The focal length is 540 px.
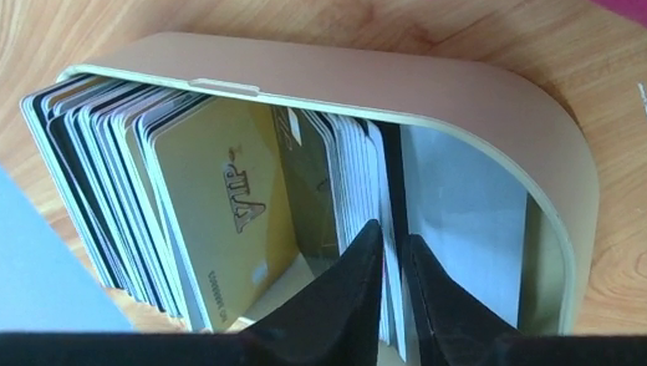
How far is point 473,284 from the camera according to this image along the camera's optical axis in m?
0.161

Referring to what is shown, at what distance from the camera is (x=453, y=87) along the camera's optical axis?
127mm

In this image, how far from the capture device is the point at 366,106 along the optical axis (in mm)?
122

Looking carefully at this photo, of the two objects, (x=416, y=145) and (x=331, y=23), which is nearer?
(x=416, y=145)

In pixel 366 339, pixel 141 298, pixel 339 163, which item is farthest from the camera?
pixel 141 298

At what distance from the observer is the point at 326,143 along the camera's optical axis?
0.482ft

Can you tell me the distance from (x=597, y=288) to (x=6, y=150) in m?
0.358

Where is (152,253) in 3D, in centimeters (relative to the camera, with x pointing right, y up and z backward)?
(-5.7, -2.4, -19.0)

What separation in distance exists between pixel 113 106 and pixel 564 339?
0.512 ft

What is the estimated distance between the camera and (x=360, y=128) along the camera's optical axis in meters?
0.137

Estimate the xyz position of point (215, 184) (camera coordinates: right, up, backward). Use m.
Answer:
(-0.034, -0.001, -0.178)

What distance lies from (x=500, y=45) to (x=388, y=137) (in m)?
0.040

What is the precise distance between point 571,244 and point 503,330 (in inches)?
1.66

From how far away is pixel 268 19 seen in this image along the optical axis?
18.4cm

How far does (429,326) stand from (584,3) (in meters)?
0.091

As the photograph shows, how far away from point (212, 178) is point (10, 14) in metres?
0.172

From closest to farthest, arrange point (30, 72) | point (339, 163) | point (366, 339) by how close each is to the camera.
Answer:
point (366, 339), point (339, 163), point (30, 72)

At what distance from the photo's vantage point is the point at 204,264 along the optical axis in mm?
184

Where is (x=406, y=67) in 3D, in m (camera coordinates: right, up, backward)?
(0.022, 0.030, -0.140)

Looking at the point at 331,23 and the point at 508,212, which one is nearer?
the point at 508,212

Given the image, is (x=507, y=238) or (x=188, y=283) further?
(x=188, y=283)

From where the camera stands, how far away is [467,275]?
6.33 inches

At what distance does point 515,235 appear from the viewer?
0.143m
